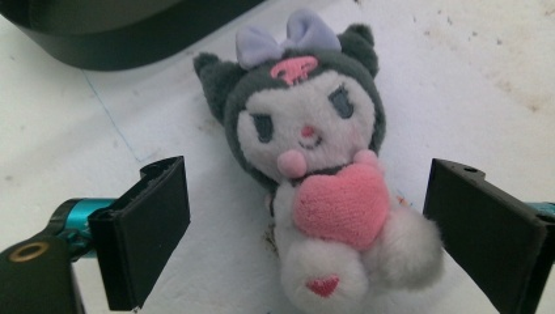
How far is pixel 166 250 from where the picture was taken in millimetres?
84

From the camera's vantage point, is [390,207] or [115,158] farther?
[115,158]

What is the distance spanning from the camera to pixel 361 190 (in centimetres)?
8.3

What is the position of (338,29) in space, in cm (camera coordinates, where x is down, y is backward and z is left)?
(-8.1, -18.0, -3.9)

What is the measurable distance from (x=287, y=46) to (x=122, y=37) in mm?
98

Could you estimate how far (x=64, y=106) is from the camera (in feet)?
0.563

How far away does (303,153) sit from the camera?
97 mm

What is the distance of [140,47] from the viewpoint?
0.166 m

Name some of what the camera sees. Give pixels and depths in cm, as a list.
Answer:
- small plush toy [314, 162]: 9.7 cm

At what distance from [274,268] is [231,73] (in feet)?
0.303

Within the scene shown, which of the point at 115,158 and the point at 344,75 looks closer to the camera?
the point at 344,75

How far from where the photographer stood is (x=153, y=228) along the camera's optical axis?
0.248 ft

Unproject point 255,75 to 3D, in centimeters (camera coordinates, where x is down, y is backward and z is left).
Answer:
(-3.2, -11.2, 0.9)

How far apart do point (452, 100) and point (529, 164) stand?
0.157ft

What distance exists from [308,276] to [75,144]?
155 millimetres

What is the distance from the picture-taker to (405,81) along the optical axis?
0.531ft

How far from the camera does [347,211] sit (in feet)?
0.265

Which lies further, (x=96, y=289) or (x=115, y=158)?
(x=115, y=158)
